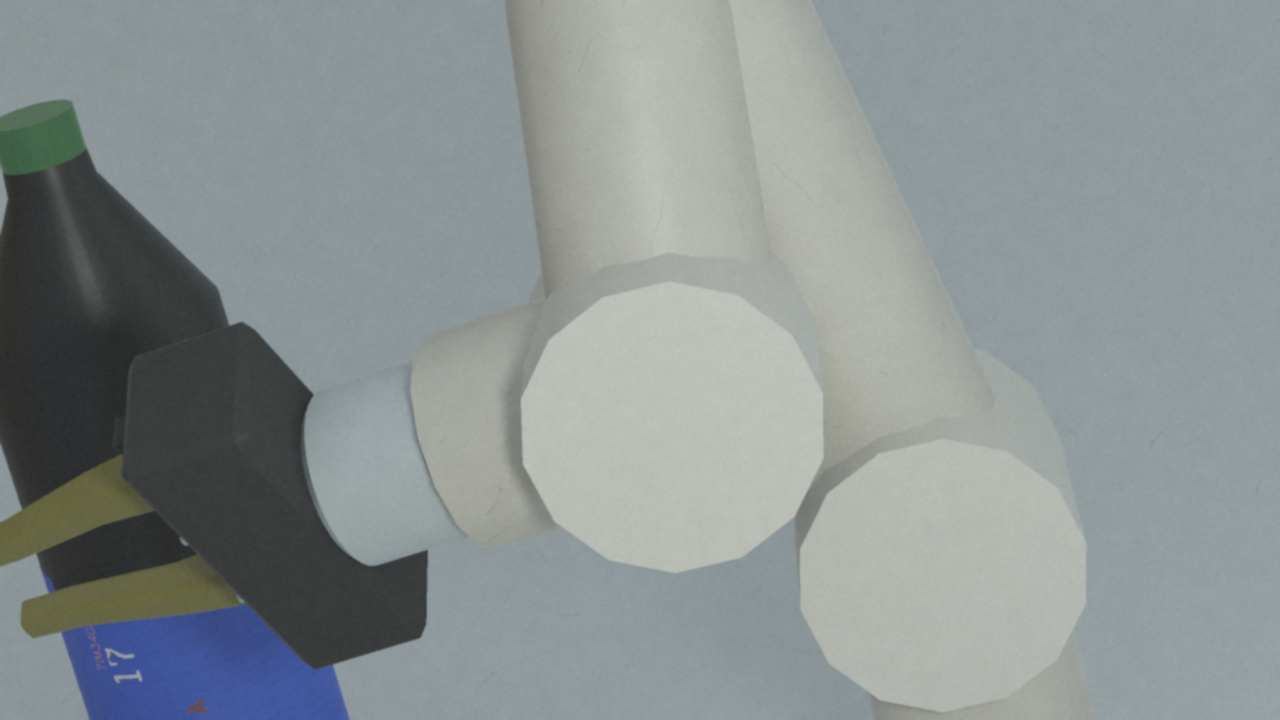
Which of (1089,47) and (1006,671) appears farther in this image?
(1089,47)

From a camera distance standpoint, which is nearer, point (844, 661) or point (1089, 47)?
point (844, 661)

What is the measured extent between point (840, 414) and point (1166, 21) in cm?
111.7

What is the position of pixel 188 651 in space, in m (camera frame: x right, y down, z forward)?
(-0.156, 0.100, 1.612)

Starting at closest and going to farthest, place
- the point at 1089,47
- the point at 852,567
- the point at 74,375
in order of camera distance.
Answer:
the point at 852,567 < the point at 74,375 < the point at 1089,47

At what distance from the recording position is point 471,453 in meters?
1.38

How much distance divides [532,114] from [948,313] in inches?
5.89

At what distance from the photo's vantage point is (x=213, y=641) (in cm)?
161.3

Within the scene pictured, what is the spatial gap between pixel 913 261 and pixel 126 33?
5.782 feet

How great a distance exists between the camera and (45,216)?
1.59 metres

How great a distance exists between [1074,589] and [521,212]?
108.0cm

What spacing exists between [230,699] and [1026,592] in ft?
1.08

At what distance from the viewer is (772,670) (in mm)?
1792

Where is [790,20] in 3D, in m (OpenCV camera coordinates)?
(0.045, -0.101, 1.395)

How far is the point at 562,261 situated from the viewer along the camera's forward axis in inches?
54.05

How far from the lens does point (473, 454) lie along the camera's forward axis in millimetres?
1380

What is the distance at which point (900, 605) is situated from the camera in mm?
1423

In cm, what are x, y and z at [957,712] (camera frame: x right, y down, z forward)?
(9.8, 10.9, 145.0)

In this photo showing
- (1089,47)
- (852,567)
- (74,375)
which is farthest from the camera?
(1089,47)

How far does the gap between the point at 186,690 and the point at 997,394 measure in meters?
0.33

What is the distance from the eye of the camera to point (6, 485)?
226.0 centimetres

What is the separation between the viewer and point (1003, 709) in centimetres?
145.0
